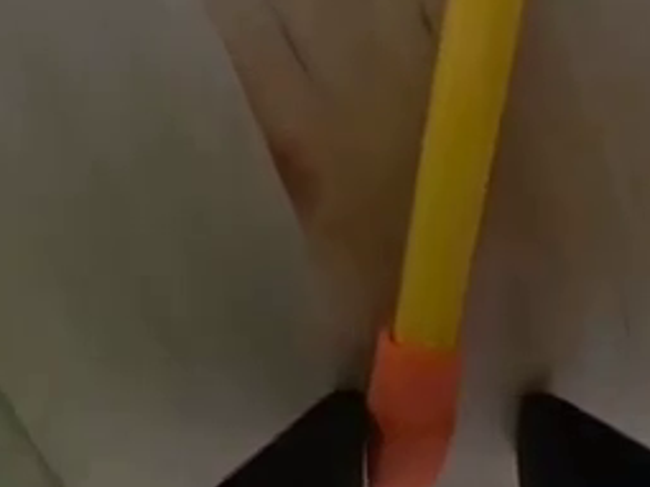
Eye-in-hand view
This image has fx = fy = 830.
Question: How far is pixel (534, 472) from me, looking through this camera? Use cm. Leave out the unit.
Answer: 9.5

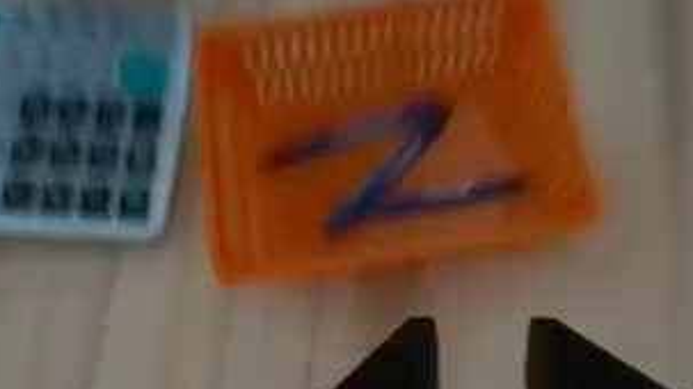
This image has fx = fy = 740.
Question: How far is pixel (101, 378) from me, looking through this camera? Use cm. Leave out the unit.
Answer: 33.5

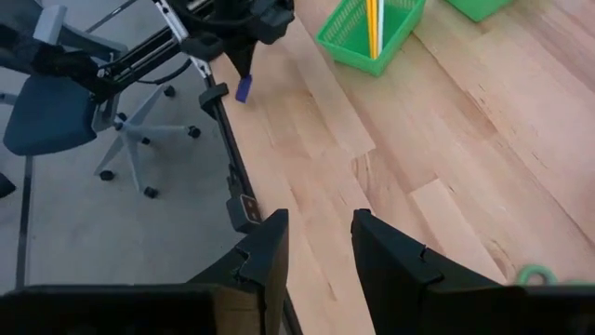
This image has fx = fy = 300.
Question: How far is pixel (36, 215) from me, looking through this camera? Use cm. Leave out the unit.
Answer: 191.9

